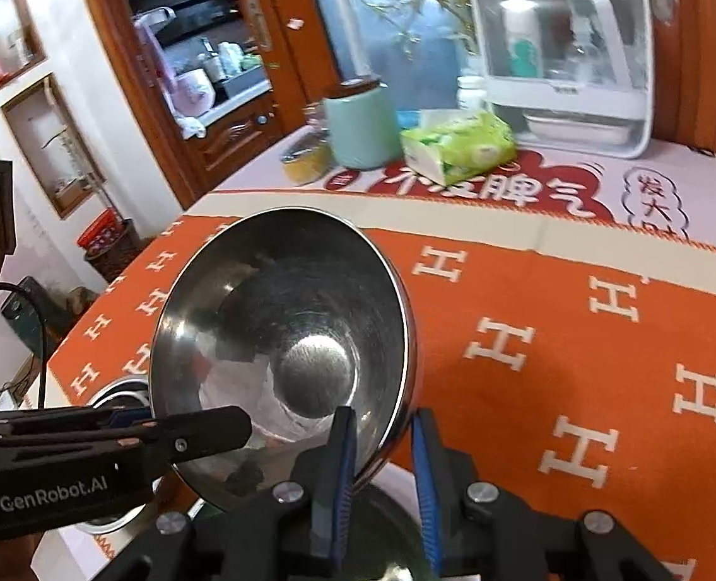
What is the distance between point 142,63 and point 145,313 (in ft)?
3.699

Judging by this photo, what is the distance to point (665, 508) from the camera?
0.155 meters

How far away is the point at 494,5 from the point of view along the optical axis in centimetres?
41.7

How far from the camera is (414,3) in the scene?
1.934 ft

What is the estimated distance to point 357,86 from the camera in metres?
0.507

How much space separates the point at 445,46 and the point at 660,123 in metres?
0.424

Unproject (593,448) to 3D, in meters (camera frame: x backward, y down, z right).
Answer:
(-0.206, 0.104, 0.156)

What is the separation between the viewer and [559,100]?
43.2 centimetres

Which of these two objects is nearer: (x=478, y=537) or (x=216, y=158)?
(x=478, y=537)

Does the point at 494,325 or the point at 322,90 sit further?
the point at 322,90

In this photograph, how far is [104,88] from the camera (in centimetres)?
112.1

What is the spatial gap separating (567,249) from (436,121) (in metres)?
0.251

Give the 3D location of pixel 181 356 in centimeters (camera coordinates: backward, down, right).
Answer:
(-16.7, 3.0, -8.4)

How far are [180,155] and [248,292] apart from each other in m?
1.364

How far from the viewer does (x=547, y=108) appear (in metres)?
0.452

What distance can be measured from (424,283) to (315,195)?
276 mm

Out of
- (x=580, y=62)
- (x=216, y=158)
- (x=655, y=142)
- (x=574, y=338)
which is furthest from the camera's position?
(x=216, y=158)

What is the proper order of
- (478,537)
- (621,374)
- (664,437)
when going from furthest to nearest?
1. (621,374)
2. (664,437)
3. (478,537)

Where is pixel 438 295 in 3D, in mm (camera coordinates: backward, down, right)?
(-349, 4, 73)

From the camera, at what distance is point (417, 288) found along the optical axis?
1.189ft

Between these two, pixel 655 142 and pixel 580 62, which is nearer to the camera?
pixel 580 62

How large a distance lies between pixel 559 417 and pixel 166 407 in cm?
24.2

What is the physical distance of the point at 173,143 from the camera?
1246mm
